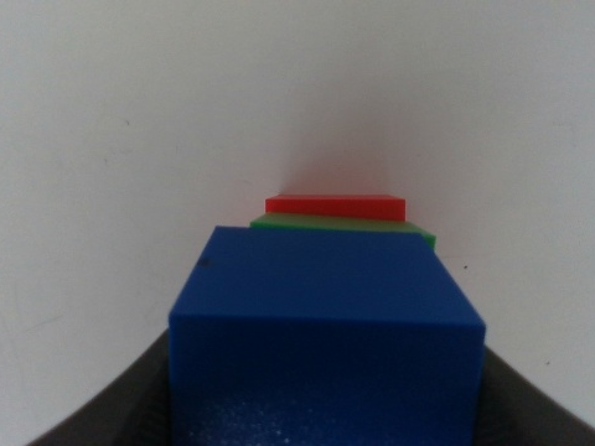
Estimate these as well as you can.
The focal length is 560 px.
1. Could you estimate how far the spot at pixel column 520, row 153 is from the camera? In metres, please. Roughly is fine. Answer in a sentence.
The z-distance from the camera to the spot at pixel column 520, row 153 is 0.24 m.
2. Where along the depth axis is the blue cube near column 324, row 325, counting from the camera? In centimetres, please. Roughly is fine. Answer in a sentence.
The blue cube near column 324, row 325 appears at a camera distance of 10 cm.
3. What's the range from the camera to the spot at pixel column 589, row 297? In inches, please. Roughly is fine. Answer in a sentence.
Seen from the camera, the spot at pixel column 589, row 297 lies at a depth of 10 in.
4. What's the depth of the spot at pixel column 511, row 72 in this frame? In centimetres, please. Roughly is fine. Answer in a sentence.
The depth of the spot at pixel column 511, row 72 is 24 cm.
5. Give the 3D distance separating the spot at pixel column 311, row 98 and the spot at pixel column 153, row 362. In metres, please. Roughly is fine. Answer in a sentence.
The direct distance between the spot at pixel column 311, row 98 and the spot at pixel column 153, row 362 works out to 0.17 m.
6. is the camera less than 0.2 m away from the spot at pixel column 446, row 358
yep
